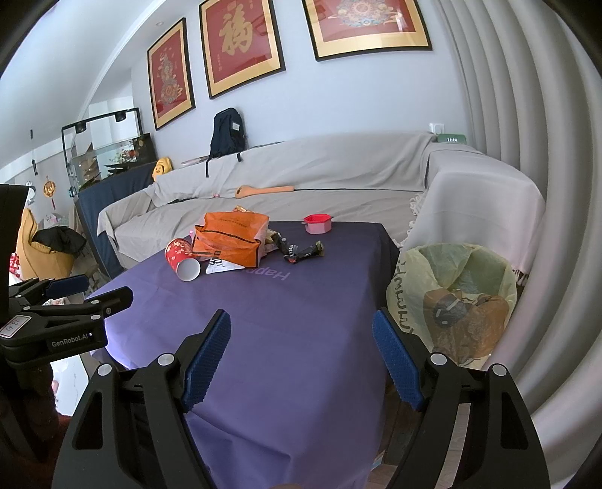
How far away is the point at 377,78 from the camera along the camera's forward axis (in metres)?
0.999

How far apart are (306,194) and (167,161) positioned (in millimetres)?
1773

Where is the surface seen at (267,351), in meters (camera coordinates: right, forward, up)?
(-0.039, 0.246, -0.112)

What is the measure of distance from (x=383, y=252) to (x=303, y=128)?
3.854 ft

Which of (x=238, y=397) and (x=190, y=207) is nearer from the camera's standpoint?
(x=238, y=397)

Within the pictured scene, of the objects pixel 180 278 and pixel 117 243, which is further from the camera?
pixel 117 243

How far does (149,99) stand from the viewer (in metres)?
1.728

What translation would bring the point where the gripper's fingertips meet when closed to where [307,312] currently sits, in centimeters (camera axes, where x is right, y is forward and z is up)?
(0.7, 17.2, -4.3)

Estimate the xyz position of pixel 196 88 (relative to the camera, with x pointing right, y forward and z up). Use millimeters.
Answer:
(-902, 1482, 1410)

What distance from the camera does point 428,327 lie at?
279 mm

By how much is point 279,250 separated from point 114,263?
2.070 m

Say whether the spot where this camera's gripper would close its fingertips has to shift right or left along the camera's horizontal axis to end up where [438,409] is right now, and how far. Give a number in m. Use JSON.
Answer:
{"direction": "right", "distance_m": 0.038}

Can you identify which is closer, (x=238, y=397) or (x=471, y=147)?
(x=238, y=397)

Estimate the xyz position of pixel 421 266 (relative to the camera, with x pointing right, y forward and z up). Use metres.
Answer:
(0.189, 0.332, -0.021)

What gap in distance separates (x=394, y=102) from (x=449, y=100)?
1.076 feet

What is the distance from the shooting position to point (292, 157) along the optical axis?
120.9cm

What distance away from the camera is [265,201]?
3.504 feet

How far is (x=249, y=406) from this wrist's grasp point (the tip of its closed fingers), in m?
0.129

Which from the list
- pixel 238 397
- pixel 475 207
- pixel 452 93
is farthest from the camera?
pixel 452 93

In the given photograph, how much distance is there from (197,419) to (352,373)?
17.0 centimetres

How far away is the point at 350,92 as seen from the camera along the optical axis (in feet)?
3.637

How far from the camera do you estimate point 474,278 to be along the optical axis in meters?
0.362

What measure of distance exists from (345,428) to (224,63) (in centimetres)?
204.3

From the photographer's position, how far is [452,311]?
25.0 cm

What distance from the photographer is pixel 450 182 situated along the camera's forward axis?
0.412 m

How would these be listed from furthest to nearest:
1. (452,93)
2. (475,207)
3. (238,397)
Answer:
1. (452,93)
2. (475,207)
3. (238,397)

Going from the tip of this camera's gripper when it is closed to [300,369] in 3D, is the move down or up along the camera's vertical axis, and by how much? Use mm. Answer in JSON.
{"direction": "down", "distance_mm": 83}
